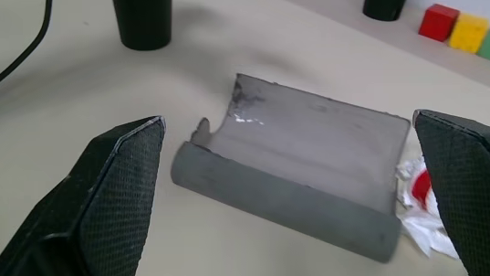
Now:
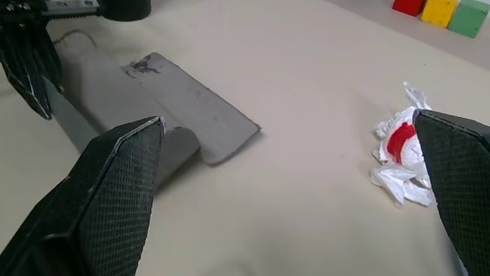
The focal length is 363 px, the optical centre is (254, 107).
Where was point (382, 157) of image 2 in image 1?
[407, 201]
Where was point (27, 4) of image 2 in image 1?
moved
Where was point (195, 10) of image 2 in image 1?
[216, 39]
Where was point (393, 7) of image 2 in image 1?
[419, 32]
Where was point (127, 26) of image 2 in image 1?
[148, 57]
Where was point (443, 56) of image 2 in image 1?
[473, 85]
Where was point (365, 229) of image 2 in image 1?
out of view
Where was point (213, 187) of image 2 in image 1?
[227, 232]
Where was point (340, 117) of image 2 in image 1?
[362, 155]
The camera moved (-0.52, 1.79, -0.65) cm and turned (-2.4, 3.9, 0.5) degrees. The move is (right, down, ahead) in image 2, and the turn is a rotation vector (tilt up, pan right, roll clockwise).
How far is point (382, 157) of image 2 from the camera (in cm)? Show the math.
In image 1: (407, 201)
Lens distortion: small
Corrected for the turn = (407, 201) rotated by (2.4, -3.9, -0.5) degrees = (378, 182)
Shift in y = 182 − 157 = 25 px
Pixels from centre = 182 − 107 = 75 px
Depth = (focal length × move down − pixels from centre × move ahead) ÷ shift = (363 × 1.79 − 75 × (-0.65)) ÷ 25 = (649.77 − (-48.75)) ÷ 25 = 698.52 ÷ 25 = 27.9 cm
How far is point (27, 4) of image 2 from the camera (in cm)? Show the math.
In image 1: it moved, so can't triangulate
Depth by eye ≈ 25.8 cm
